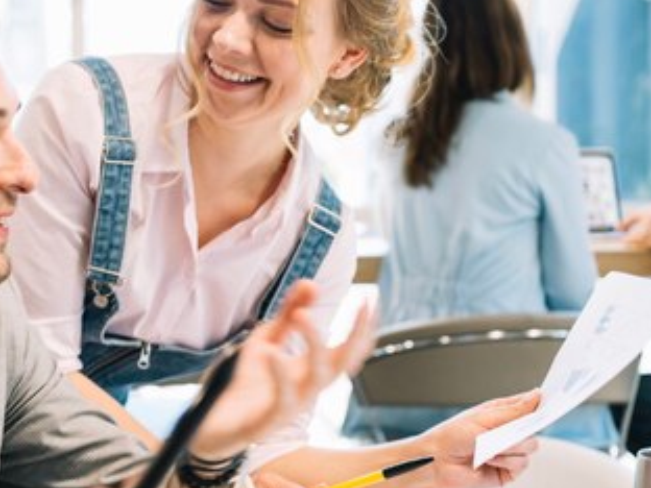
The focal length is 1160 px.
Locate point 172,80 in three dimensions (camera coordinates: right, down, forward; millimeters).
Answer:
(-227, -242, 1714)

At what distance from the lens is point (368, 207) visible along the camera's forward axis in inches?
196

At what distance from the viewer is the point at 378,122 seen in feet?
14.4

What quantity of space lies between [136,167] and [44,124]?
14cm

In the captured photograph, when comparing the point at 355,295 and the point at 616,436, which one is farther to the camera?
the point at 355,295

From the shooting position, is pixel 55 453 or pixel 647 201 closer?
pixel 55 453

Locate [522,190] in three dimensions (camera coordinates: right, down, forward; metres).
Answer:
(0.46, -0.13, 2.81)

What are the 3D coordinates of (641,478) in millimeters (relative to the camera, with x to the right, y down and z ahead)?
(329, 246, 1251)

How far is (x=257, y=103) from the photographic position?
5.38 feet

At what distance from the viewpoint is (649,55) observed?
202 inches

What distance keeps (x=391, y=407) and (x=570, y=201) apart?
2.54 ft

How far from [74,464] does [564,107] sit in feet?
13.6

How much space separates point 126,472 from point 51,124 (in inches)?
21.9

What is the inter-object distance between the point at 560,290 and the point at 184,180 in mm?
1487

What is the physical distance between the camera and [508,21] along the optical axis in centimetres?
287

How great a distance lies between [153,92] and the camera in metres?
1.70

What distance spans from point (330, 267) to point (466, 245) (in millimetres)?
1092

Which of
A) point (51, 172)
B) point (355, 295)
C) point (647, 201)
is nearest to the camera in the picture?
point (51, 172)

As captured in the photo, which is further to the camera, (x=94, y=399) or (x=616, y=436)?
(x=616, y=436)

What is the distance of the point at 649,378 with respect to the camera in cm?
309

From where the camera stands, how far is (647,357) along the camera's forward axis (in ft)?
16.1

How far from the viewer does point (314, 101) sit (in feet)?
5.78

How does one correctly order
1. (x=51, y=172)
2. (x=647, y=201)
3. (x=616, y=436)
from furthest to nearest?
(x=647, y=201) → (x=616, y=436) → (x=51, y=172)
